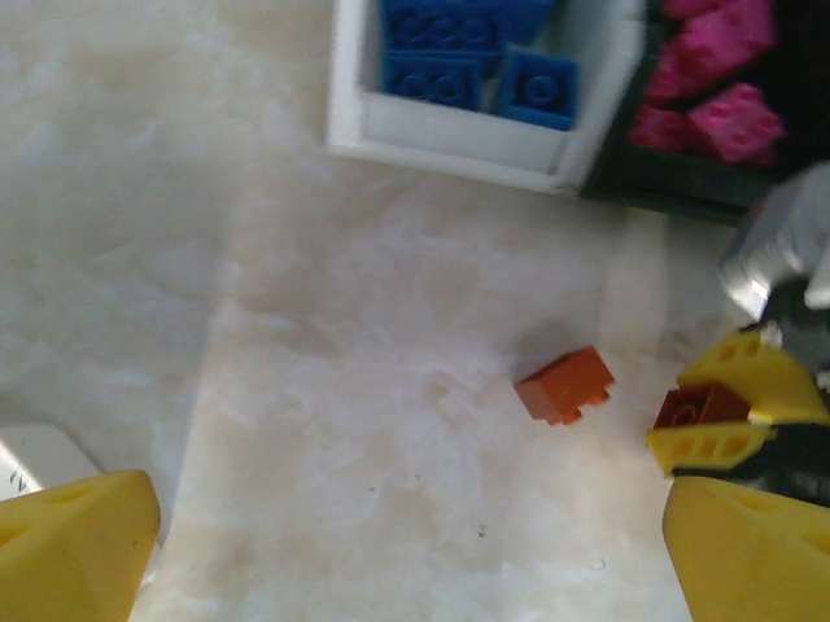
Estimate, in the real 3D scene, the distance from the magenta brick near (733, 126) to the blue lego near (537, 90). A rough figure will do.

~0.10 metres

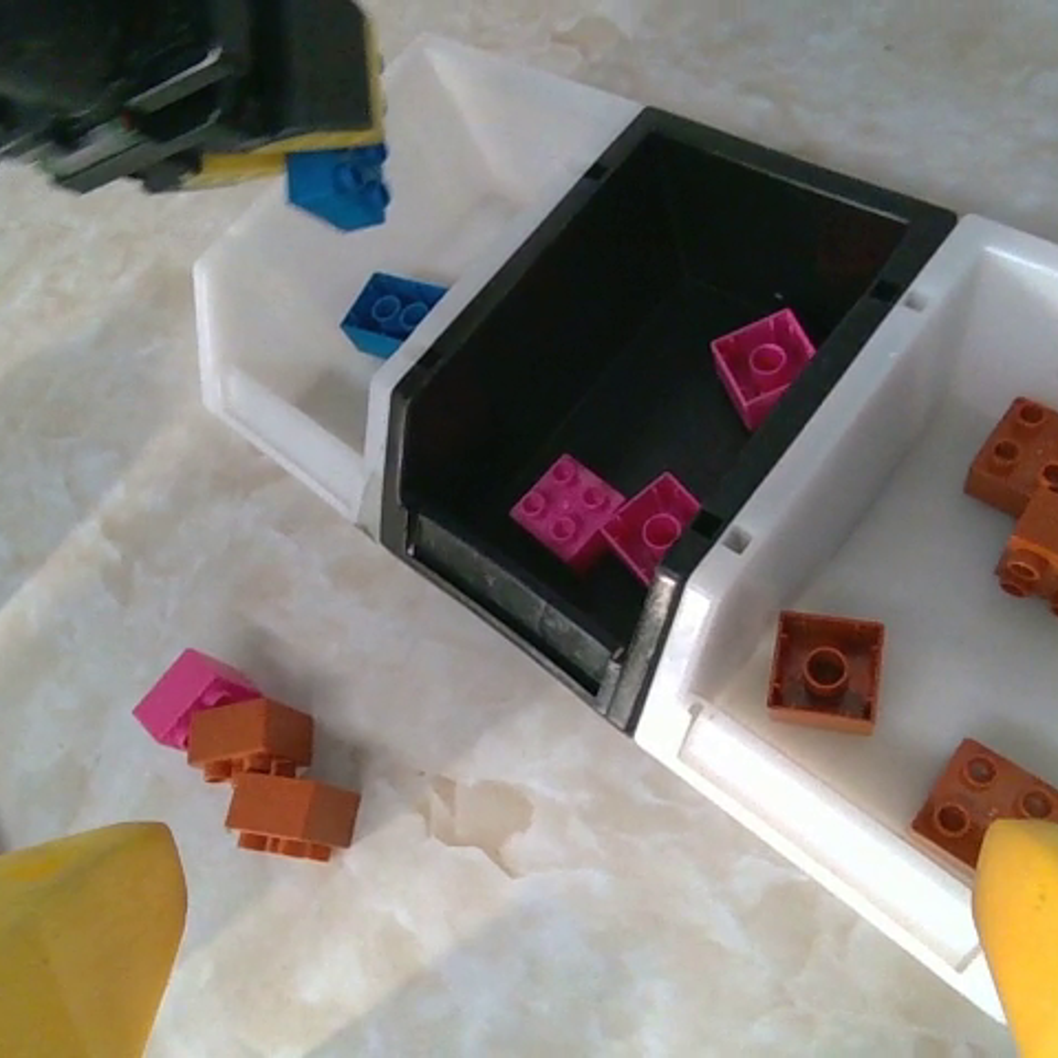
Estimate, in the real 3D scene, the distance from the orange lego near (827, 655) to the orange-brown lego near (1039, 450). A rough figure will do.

~0.10 metres

